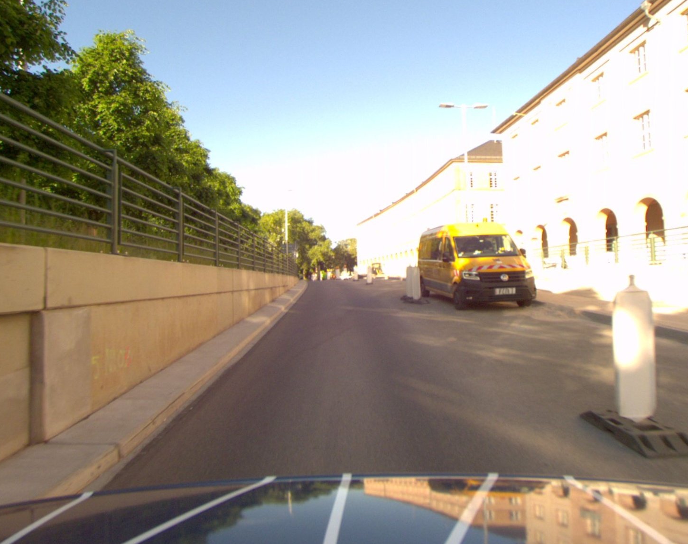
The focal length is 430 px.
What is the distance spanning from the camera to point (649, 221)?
25.7 meters

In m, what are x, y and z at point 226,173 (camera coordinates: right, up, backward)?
(-12.39, 10.38, -45.43)

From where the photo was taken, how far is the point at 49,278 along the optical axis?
358cm

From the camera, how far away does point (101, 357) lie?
432 cm

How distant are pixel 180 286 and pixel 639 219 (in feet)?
81.3

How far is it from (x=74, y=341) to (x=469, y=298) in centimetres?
911

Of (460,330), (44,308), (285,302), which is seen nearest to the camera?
(44,308)

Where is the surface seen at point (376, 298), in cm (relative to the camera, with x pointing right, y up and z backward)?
(132, -103, -1719)

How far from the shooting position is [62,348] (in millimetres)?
3746

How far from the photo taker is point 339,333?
9459 millimetres

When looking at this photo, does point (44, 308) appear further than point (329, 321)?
No

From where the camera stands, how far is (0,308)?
121 inches

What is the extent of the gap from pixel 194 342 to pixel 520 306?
8.68 meters

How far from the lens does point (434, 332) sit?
9085 millimetres

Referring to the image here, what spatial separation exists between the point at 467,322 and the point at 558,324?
196 cm

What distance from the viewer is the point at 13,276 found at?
3.20 metres

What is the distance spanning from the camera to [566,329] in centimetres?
882

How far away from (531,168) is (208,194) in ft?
80.2

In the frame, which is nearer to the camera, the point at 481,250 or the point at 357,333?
the point at 357,333

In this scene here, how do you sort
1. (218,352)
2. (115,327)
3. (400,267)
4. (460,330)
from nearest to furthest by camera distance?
1. (115,327)
2. (218,352)
3. (460,330)
4. (400,267)

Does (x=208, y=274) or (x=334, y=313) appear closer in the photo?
(x=208, y=274)

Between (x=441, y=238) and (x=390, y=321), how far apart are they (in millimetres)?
4084

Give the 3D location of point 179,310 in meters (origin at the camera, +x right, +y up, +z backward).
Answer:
(-2.40, -0.55, -6.39)
